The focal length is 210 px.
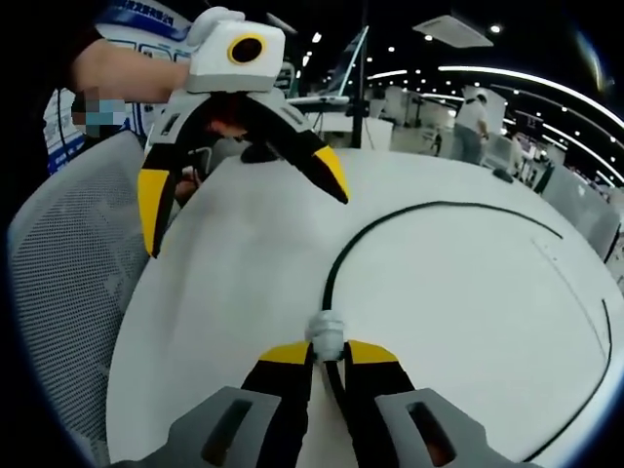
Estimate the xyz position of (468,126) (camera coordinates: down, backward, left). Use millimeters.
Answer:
(-1865, -2295, -2405)

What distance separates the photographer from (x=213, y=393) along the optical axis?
8.9 cm

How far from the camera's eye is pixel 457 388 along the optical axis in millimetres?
87

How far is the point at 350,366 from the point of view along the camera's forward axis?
79 mm

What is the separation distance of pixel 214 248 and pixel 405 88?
251.92 inches

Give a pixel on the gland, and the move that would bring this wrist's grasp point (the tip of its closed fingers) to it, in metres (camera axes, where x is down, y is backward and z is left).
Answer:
[328,331], offset (-0.010, 0.014, -0.001)

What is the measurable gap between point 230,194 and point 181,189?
1.786ft

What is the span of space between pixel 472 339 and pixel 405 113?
20.330ft

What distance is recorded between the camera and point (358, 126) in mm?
657

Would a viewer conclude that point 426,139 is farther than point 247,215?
Yes

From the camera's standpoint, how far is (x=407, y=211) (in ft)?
0.871

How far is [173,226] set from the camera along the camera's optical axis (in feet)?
0.759

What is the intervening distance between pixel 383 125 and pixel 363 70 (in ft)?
4.918

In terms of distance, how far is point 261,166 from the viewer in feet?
1.372

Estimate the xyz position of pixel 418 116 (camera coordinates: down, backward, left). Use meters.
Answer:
(-3.446, -4.448, -2.730)

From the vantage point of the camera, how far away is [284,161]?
444mm

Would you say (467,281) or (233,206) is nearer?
(467,281)

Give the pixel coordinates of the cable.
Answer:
[376,223]

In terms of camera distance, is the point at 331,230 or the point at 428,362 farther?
the point at 331,230
